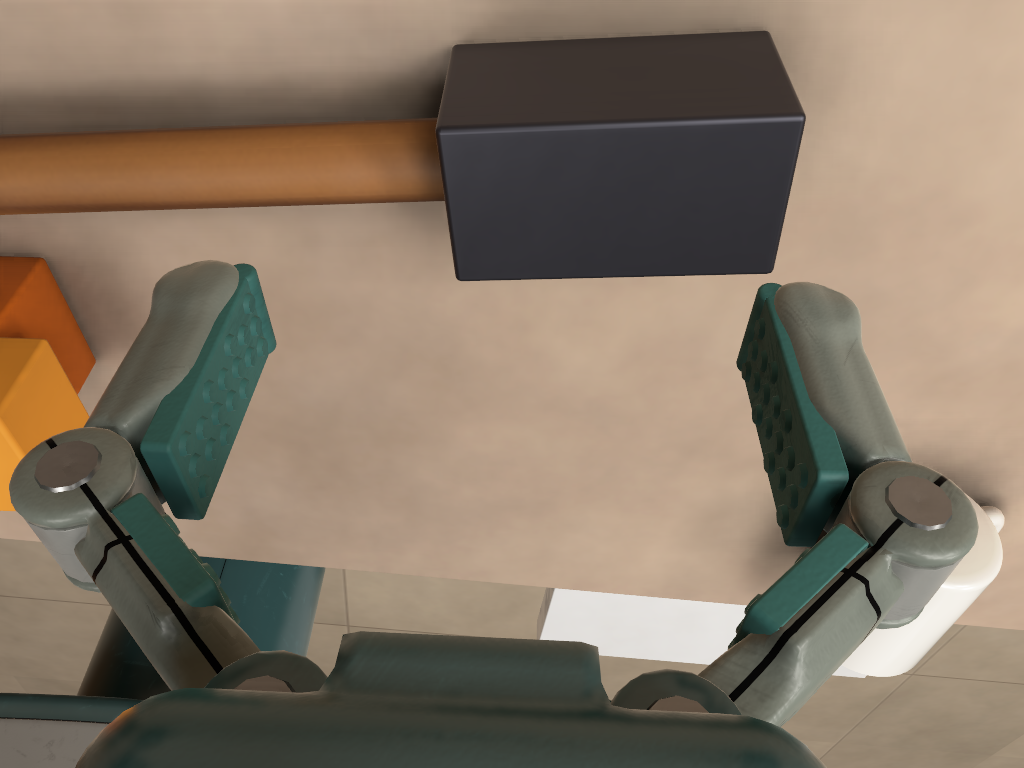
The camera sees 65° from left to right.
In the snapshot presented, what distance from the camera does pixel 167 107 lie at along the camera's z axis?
0.914 feet

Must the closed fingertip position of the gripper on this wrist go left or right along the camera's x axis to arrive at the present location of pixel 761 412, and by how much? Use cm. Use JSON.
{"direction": "right", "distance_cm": 3.5}

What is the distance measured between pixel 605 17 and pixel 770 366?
184 mm

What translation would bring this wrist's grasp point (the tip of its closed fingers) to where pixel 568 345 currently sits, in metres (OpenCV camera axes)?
(0.026, -0.006, 0.233)

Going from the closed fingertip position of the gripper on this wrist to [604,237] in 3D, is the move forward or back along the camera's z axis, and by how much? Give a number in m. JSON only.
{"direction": "forward", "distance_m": 0.125}

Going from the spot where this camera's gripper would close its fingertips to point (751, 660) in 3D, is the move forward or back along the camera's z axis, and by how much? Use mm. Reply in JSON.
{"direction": "back", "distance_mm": 41}

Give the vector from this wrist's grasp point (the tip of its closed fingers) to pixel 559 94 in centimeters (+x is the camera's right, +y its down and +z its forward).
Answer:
(1.4, -7.1, 11.0)

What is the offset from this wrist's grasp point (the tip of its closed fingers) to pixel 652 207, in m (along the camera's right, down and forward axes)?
(0.042, -0.040, 0.116)

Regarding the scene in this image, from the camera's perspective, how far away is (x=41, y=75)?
0.272 metres

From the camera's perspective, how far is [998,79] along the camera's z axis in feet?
0.855

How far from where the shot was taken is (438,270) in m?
0.325

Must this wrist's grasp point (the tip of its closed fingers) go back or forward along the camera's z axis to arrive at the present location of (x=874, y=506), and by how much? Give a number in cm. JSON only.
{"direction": "back", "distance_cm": 3.4}

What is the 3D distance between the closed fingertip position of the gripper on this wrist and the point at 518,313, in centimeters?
22.1

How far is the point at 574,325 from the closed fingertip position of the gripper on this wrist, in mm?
226

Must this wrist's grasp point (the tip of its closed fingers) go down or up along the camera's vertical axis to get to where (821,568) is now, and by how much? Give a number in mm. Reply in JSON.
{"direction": "down", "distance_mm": 30}

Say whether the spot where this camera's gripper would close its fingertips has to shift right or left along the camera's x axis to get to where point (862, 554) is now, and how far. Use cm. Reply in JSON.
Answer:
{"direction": "right", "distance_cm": 3.7}

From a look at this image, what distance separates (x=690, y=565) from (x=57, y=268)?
360 mm

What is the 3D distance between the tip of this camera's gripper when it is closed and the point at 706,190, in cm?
13.3

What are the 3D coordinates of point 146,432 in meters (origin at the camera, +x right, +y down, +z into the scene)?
(-0.042, 0.006, 0.093)

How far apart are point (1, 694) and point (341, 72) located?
497 millimetres
